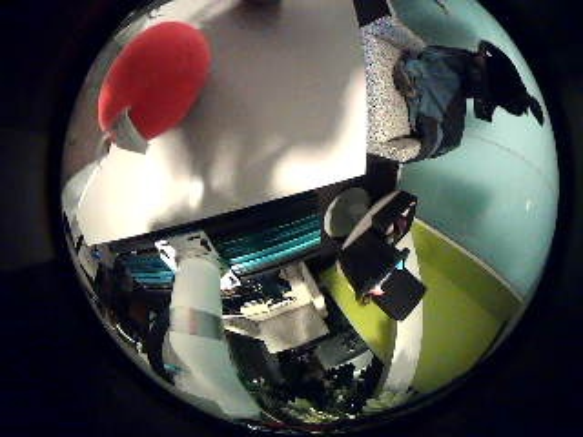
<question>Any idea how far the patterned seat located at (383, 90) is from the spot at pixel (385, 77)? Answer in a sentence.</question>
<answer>As the crow flies, the patterned seat located at (383, 90) to the spot at pixel (385, 77) is 8.3 cm.</answer>
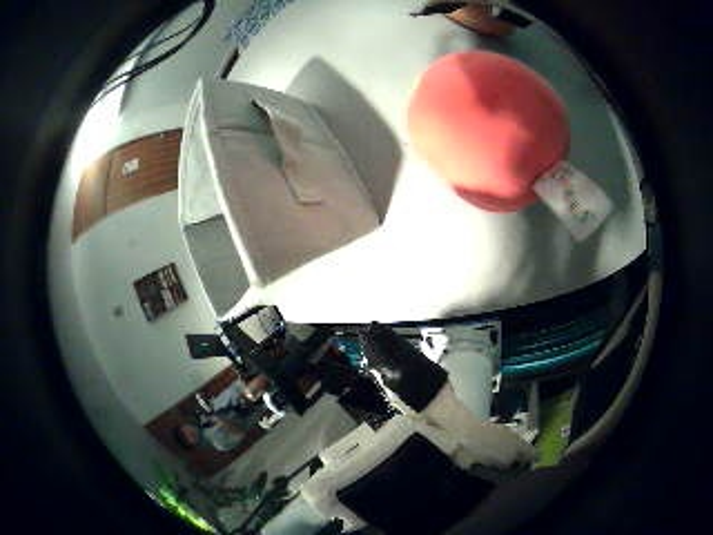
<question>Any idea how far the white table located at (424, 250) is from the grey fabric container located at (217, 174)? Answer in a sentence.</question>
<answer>As the crow flies, the white table located at (424, 250) to the grey fabric container located at (217, 174) is 19.4 cm.</answer>
